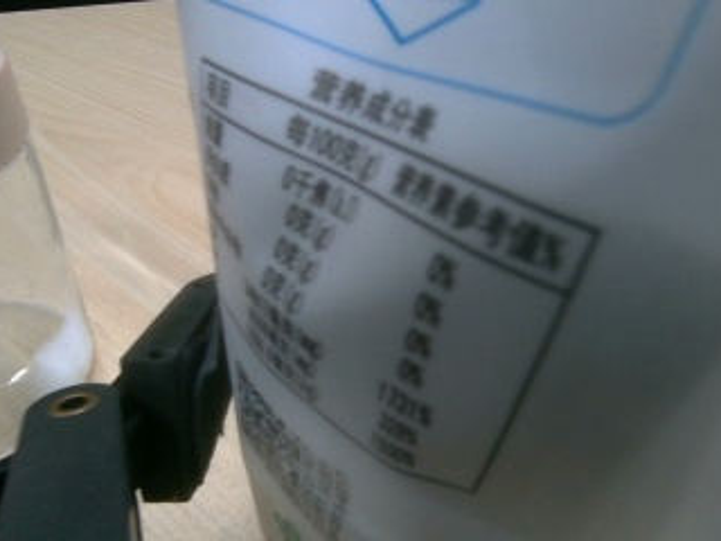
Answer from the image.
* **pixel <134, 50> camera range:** 0.409 meters
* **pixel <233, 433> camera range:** 0.141 meters
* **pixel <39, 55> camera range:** 0.385 meters
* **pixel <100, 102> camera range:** 0.321 meters
